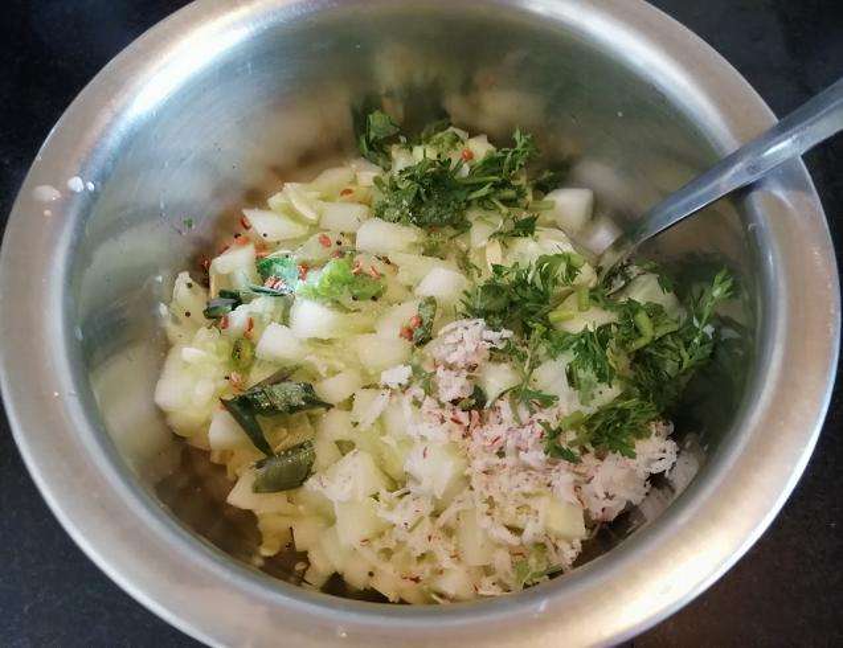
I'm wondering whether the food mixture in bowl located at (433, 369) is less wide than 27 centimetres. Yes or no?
Yes.
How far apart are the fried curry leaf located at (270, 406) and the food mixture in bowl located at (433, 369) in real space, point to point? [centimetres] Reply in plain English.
Somewhere around 3.5 centimetres.
